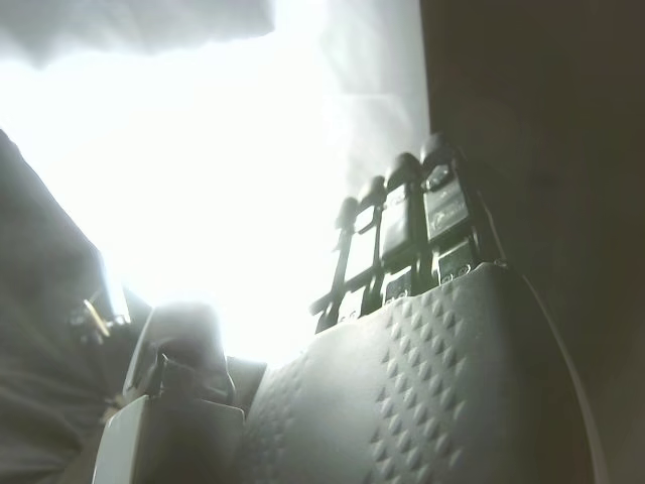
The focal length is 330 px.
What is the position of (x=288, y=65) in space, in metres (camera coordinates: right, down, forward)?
(-0.055, -0.187, 0.322)

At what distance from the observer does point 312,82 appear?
32.2 centimetres

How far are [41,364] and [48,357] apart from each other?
2.1 centimetres

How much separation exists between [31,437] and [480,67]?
113.2 centimetres

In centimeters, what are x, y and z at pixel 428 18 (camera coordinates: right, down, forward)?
(6.5, -18.6, 25.7)

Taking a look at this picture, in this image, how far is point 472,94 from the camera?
0.934 ft

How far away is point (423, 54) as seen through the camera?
27.2cm

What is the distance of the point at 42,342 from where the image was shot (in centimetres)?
75.6

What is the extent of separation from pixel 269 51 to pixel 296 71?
0.106 ft

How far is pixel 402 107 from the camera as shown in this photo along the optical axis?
300 millimetres

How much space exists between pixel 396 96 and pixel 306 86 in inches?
3.69

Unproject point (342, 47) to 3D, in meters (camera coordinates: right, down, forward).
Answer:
(-0.003, -0.181, 0.286)

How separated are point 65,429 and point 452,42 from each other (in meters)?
1.126

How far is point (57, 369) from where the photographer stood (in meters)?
0.797

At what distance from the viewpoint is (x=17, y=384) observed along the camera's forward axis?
0.729 meters

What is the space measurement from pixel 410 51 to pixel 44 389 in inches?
41.22

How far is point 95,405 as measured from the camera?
2.879 ft

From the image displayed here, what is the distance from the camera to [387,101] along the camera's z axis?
300 millimetres
